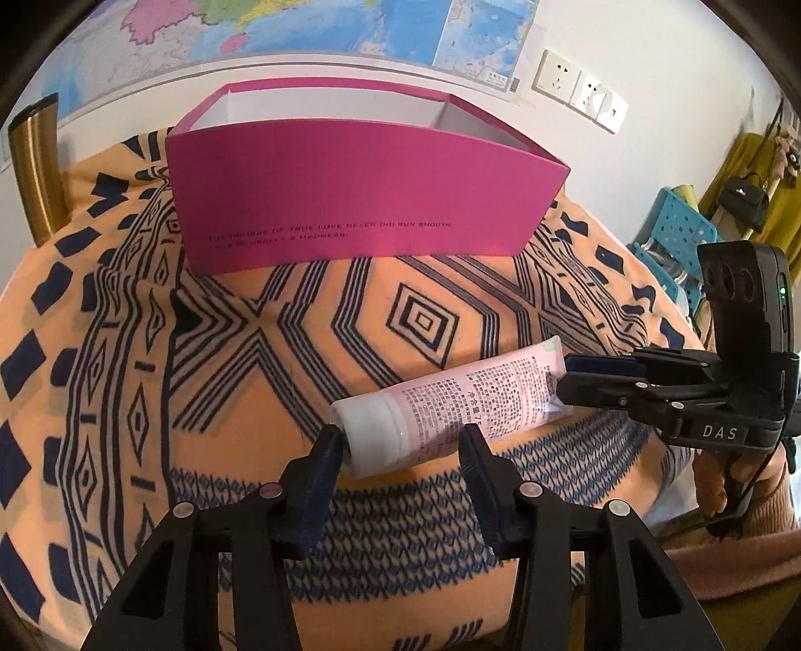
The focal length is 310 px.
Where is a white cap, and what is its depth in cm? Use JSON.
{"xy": [374, 434], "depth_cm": 10.8}
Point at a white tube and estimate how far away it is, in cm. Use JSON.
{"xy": [410, 423], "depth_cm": 11.4}
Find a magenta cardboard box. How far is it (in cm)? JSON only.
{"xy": [299, 168], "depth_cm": 14.6}
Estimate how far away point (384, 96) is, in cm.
28.9
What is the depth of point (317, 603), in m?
0.091
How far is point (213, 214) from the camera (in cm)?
14.8
